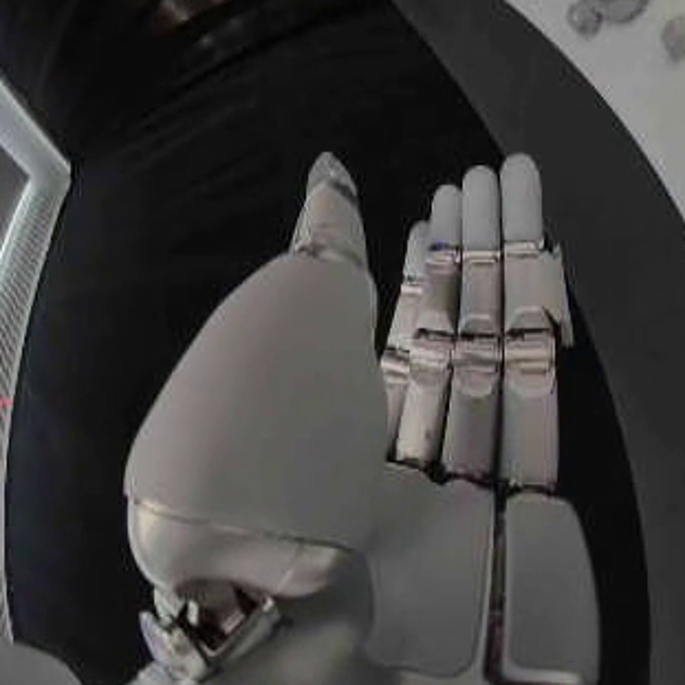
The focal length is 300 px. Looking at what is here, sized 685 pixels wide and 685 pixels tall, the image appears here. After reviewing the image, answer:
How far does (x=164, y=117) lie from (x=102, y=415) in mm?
953

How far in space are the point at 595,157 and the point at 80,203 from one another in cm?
152.0

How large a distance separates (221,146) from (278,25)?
555mm

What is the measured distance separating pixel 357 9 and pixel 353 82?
0.470 m

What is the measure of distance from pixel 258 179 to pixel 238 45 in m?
0.664

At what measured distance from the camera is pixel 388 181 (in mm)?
710

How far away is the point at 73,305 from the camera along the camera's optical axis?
75.5 centimetres

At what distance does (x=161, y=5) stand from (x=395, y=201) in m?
1.082

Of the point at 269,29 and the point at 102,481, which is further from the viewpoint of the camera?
the point at 269,29

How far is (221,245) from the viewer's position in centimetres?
71.5

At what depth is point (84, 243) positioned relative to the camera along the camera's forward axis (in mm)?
822

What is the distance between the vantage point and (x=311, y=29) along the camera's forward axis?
3.210ft

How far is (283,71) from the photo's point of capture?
0.909 meters

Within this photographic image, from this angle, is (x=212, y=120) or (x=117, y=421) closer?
(x=117, y=421)

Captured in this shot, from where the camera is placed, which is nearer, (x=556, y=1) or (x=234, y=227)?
(x=556, y=1)

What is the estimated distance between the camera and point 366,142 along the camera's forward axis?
0.754 meters

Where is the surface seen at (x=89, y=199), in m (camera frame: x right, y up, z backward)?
(-1.030, 0.421, -0.889)

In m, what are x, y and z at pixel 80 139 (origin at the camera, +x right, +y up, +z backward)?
(-1.211, 0.688, -0.913)

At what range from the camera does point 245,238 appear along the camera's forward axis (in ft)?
2.331

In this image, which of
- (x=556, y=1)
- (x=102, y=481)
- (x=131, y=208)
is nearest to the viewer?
(x=556, y=1)

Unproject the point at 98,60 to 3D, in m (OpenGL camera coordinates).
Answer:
(-1.000, 0.863, -0.728)

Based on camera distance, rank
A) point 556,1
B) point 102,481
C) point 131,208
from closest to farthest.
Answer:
1. point 556,1
2. point 102,481
3. point 131,208

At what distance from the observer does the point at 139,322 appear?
69.0 cm
